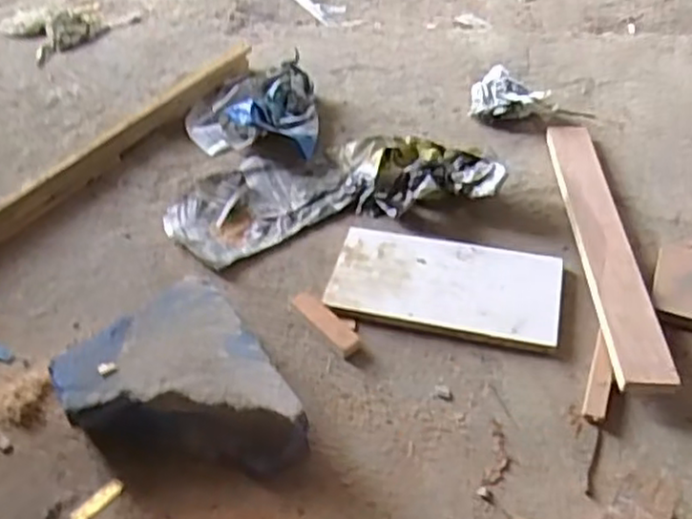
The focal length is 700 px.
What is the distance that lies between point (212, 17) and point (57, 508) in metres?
1.016

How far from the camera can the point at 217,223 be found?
3.163ft

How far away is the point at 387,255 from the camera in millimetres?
898

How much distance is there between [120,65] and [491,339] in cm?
85.3

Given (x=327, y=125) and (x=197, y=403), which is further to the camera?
(x=327, y=125)

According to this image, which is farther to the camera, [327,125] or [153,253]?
[327,125]

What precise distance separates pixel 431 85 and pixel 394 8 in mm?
342

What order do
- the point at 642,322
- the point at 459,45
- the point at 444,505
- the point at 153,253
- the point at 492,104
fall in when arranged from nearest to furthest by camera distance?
the point at 444,505
the point at 642,322
the point at 153,253
the point at 492,104
the point at 459,45

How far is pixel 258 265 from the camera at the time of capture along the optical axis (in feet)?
2.984

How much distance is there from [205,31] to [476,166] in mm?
646

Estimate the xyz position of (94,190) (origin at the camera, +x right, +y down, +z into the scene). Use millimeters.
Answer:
(-373, -103, 1024)

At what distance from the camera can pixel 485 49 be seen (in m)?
1.250

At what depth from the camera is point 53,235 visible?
0.964 metres

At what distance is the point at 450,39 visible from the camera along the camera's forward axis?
1303 mm

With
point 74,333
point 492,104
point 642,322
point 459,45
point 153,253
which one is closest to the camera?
point 642,322

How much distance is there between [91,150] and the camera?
3.393 feet

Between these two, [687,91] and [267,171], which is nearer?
[267,171]

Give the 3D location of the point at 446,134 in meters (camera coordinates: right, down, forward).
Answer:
(0.155, -0.193, 1.096)

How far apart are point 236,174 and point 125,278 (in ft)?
0.711

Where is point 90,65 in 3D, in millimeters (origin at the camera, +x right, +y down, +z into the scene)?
(-464, -353, 1255)

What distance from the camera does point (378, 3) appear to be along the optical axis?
1.464 metres

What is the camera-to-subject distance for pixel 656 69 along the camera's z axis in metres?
1.209

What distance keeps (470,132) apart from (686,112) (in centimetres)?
33.2
